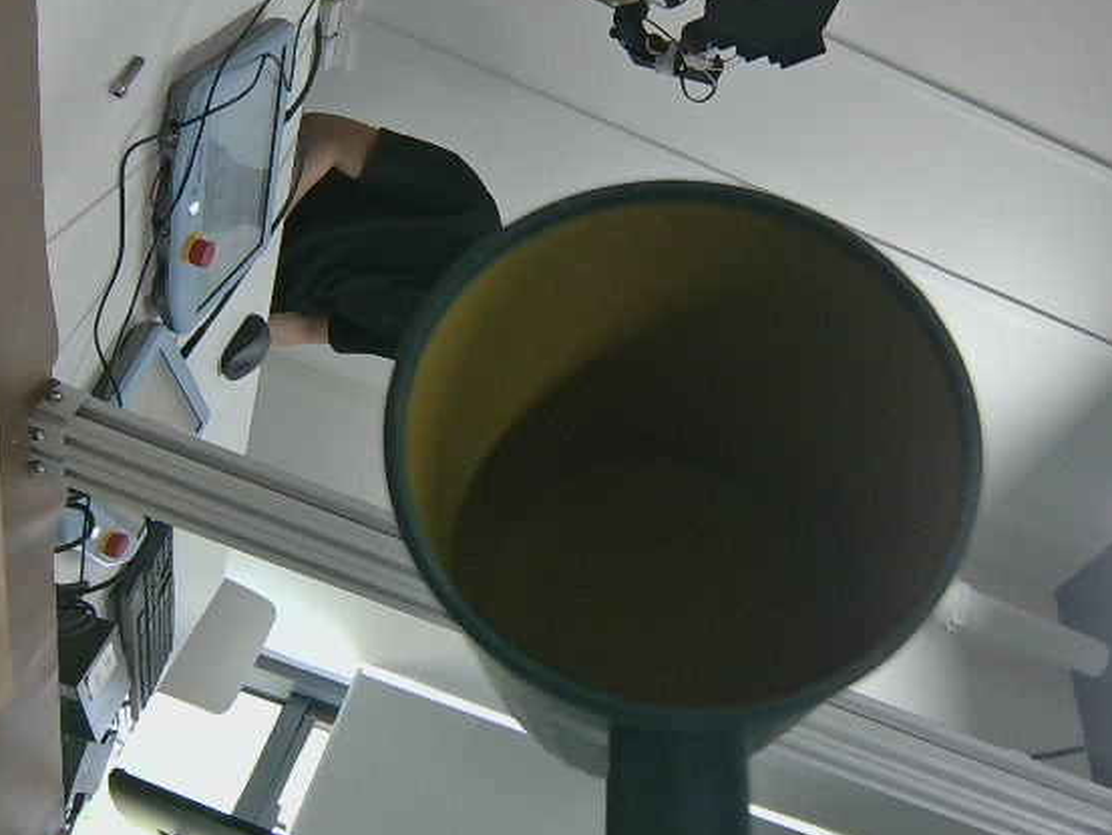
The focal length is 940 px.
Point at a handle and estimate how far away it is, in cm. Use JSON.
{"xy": [678, 785], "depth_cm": 10.0}
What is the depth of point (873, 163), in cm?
244.1
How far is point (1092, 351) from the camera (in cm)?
266.4
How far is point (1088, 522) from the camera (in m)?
3.041
